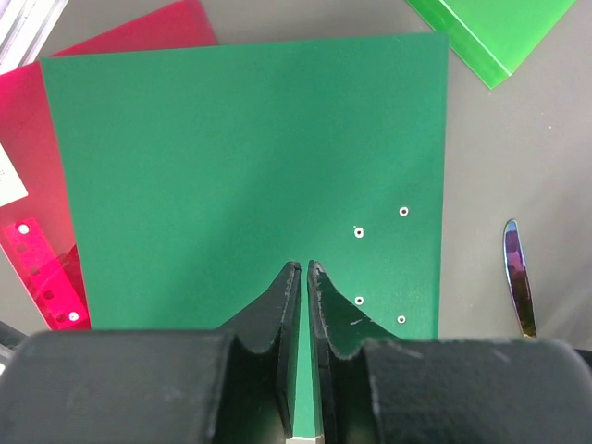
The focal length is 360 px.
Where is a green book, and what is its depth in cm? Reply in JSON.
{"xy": [220, 164], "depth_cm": 26.1}
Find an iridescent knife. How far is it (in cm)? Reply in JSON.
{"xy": [516, 275], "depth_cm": 35.1}
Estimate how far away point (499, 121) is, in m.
0.321
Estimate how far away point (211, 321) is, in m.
0.291
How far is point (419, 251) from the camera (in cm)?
26.0
